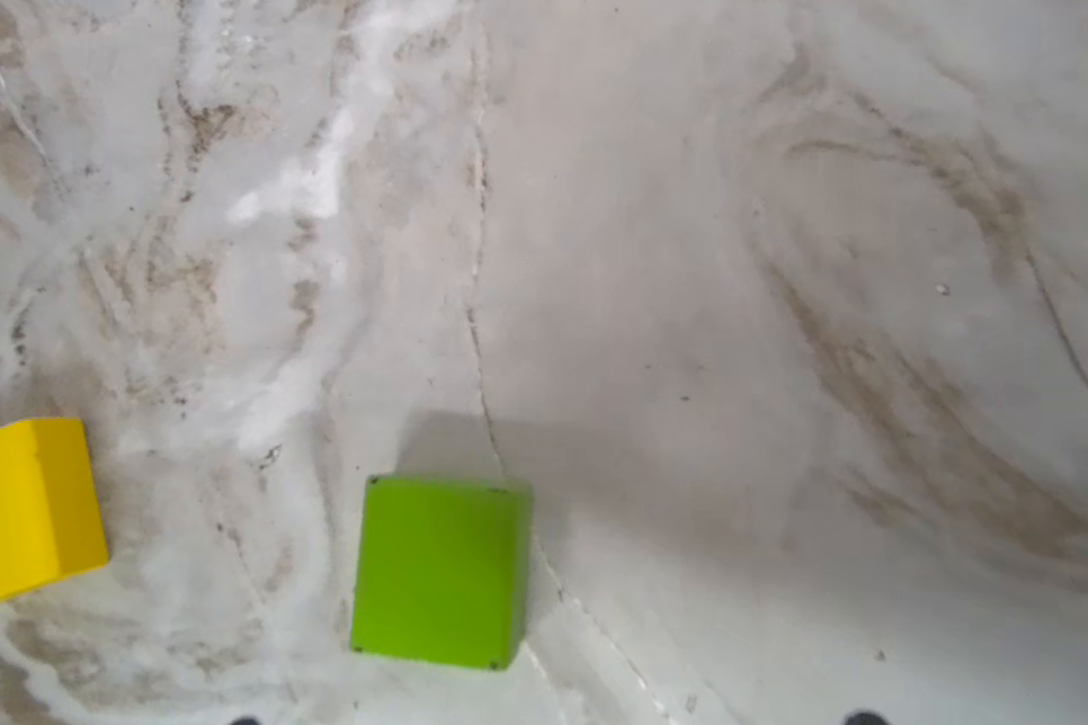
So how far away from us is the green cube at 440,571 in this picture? 13.6 centimetres
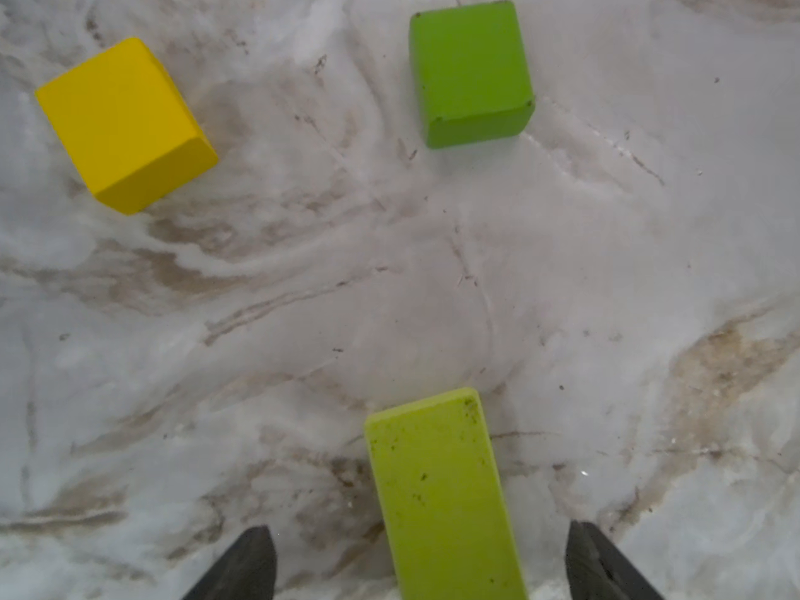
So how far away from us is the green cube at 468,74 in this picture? 11.4 centimetres
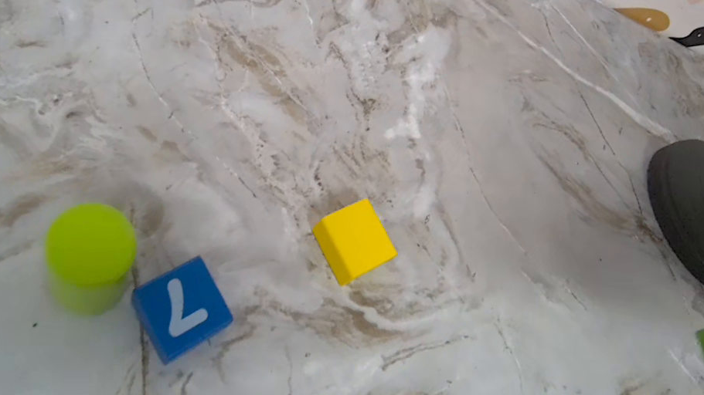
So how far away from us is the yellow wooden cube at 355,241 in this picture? 24.9 centimetres
